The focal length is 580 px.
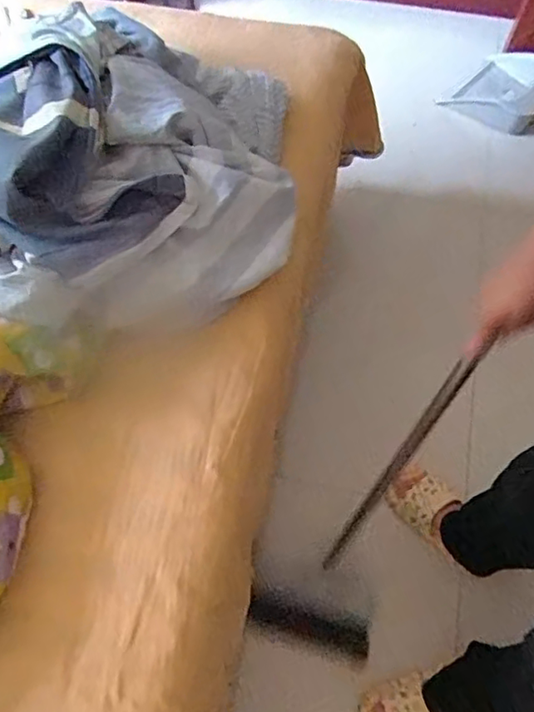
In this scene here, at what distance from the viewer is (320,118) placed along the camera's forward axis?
996 millimetres

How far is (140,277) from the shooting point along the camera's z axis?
2.364ft

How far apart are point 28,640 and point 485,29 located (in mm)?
1847

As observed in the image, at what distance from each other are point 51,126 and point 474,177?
133.3 centimetres

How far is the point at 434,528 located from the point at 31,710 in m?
0.80

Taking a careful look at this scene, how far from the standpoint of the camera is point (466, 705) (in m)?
1.02

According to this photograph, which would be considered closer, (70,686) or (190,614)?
(70,686)

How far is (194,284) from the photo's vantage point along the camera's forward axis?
74.7cm

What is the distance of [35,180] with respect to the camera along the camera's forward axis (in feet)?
2.17

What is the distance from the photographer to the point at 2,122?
0.70m

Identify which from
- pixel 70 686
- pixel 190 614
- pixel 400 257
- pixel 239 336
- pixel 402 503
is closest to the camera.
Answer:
pixel 70 686

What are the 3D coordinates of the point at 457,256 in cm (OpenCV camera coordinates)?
(55.5, -29.4, 172.3)

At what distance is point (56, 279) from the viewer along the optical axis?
66.9 cm

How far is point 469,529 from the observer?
44.98 inches

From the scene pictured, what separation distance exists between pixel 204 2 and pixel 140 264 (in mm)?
1483

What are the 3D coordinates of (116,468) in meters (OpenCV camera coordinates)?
(-0.189, 0.140, 0.726)

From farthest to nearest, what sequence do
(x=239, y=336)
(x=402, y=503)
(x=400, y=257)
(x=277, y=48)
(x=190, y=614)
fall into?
(x=400, y=257) > (x=402, y=503) > (x=277, y=48) > (x=239, y=336) > (x=190, y=614)

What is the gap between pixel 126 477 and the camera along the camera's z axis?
2.361 feet

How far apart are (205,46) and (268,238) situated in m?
0.38

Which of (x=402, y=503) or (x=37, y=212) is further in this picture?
(x=402, y=503)

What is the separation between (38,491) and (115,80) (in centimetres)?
50.9

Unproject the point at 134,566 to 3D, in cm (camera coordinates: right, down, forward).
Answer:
(-15.4, 24.1, 67.1)

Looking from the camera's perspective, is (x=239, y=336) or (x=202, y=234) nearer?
(x=202, y=234)
